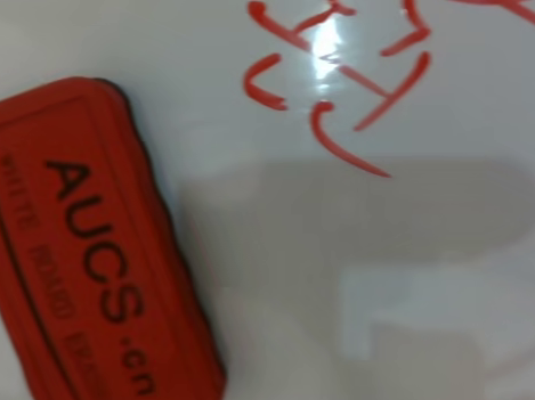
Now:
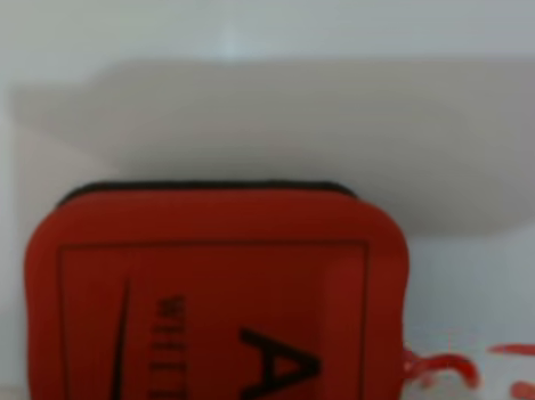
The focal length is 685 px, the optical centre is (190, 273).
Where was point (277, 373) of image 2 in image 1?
moved
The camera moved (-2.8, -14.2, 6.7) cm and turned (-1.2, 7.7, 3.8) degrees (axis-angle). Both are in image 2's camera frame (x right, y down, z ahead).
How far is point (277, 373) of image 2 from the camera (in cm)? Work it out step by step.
Match in image 1: it moved, so can't triangulate
Estimated depth ≈ 9.0 cm
